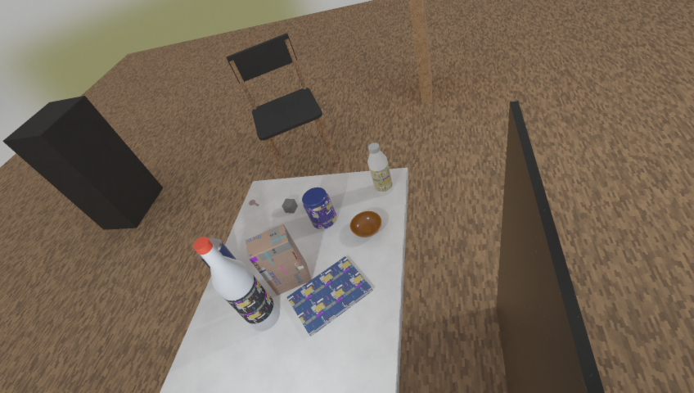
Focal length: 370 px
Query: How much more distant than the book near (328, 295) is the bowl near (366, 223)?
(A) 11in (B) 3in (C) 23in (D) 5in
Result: (D)
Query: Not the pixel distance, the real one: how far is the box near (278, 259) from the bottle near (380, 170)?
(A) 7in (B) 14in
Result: (B)
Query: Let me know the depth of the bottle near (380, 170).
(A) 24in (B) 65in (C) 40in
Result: (C)
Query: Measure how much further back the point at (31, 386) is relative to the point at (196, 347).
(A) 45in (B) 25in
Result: (A)
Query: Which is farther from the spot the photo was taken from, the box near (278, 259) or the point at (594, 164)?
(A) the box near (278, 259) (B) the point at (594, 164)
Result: (B)
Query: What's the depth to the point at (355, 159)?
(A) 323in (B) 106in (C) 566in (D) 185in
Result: (B)
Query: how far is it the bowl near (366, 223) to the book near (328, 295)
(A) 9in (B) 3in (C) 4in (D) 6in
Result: (A)
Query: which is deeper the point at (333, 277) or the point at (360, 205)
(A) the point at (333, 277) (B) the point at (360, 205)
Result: (B)
